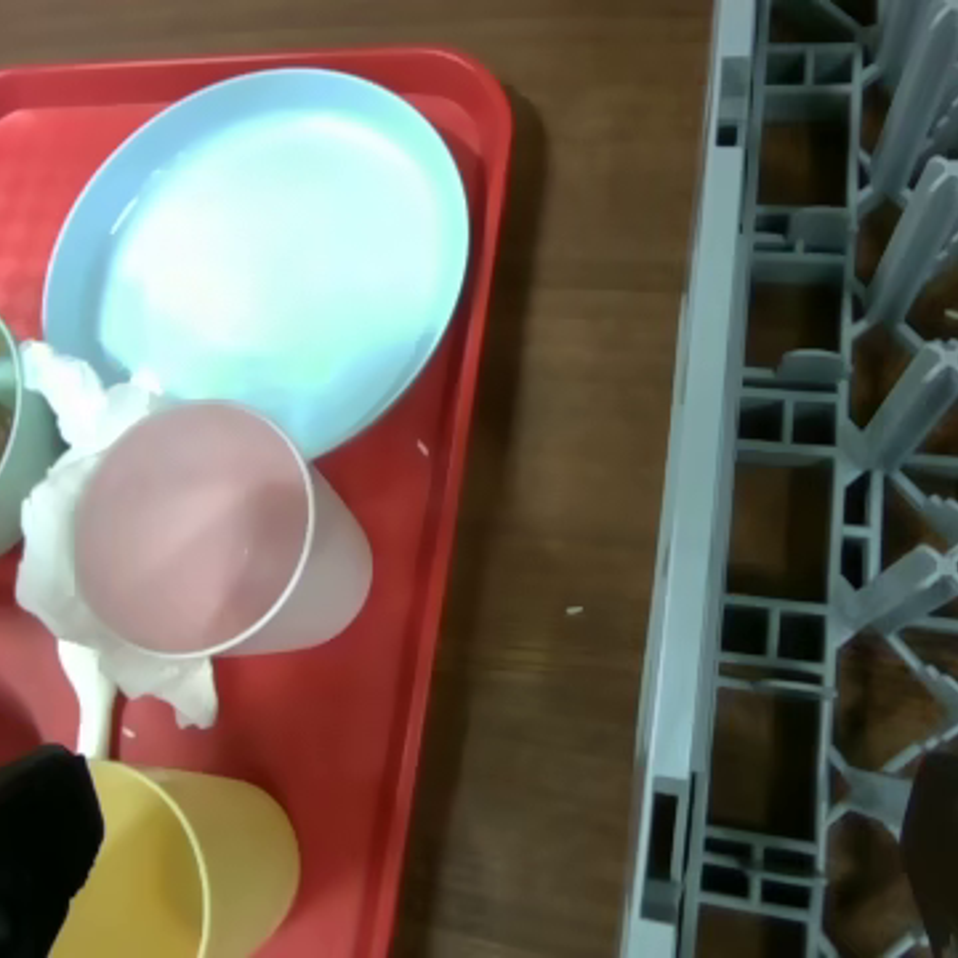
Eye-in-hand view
A gripper heading camera-right to come level with the pink cup located at (219, 536) halts here. Which error is this, stopped short or overshot? overshot
If you guide a person facing the camera toward the yellow cup located at (208, 900) by clock directions, with 12 straight ahead, is it closer to 9 o'clock or 3 o'clock? 3 o'clock
After a quarter turn to the left, which edge would the plate located at (254, 280) be closer to, the bottom or top? bottom
Tapping the plate located at (254, 280) on its left edge sends it which way, away from the centre or toward the centre of the image? toward the centre
